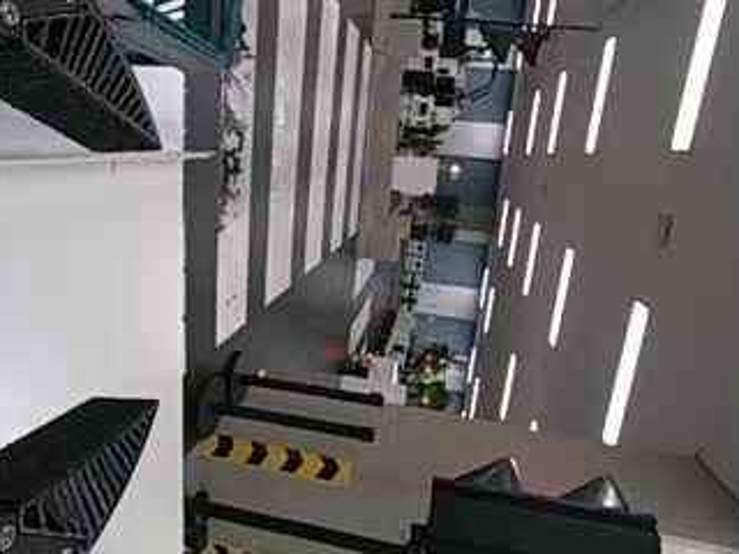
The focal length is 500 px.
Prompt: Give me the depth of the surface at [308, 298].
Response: 445.7cm

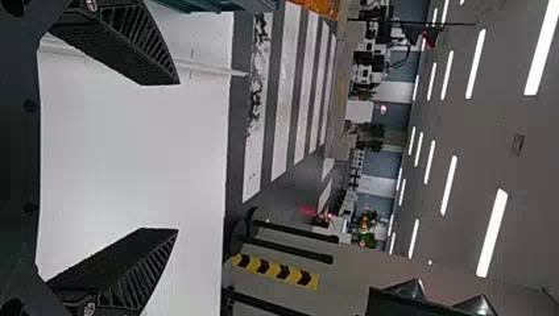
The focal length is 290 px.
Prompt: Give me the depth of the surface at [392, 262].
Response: 276.2cm

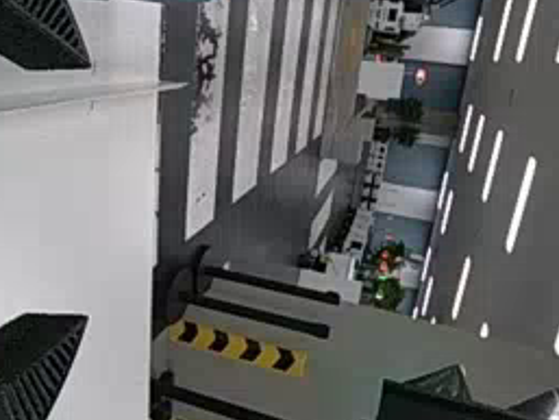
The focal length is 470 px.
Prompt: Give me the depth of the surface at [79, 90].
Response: 45.4cm

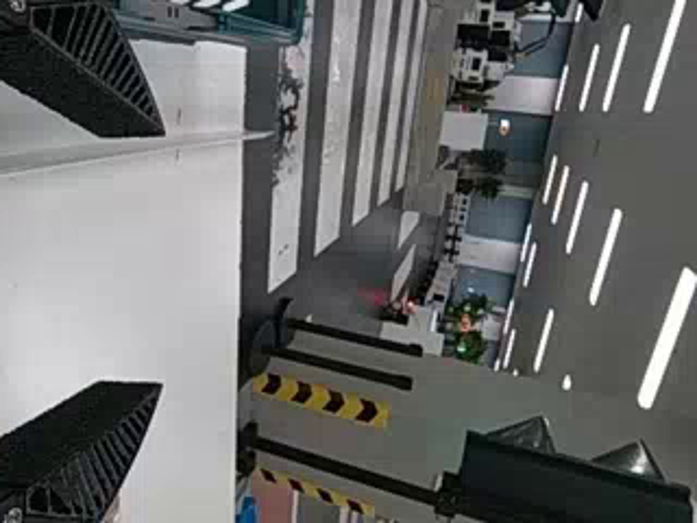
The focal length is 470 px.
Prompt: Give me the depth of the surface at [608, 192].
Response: 647.3cm

